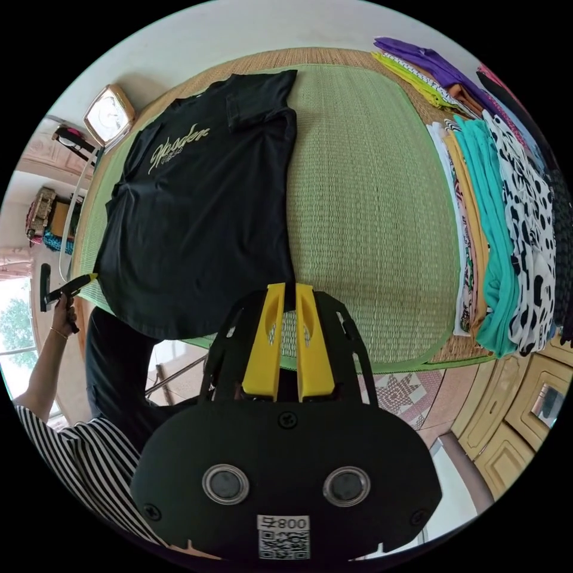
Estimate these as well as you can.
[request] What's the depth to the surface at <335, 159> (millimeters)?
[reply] Approx. 218 millimeters.
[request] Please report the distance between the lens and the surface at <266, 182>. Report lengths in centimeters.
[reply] Approx. 22.5 centimeters.
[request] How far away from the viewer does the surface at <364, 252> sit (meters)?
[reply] Approx. 0.211 meters.
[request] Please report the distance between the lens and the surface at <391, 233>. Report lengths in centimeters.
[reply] Approx. 20.5 centimeters.
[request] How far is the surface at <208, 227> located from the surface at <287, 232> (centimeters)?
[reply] Approx. 13.4 centimeters.
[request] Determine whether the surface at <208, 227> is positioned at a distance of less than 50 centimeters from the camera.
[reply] Yes.
